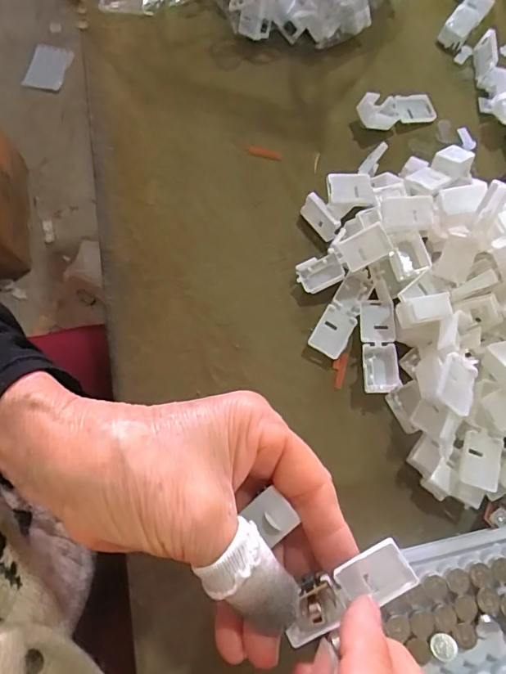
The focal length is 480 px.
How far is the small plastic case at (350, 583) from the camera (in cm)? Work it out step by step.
Opposite edges: (286, 633), (412, 568)
Real size ≈ 5.6 cm
Apparent size = √((412 − 286)² + (633 − 568)²) = 142 px
Depth = focal length × real size ÷ apparent size = 480 × 5.6 ÷ 142 = 18.9 cm
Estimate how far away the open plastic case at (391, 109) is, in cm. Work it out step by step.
Opposite edges: (356, 111), (436, 114)
Real size ≈ 5.6 cm
Apparent size = √((436 − 356)² + (114 − 111)²) = 80 px
Depth = focal length × real size ÷ apparent size = 480 × 5.6 ÷ 80 = 33.6 cm
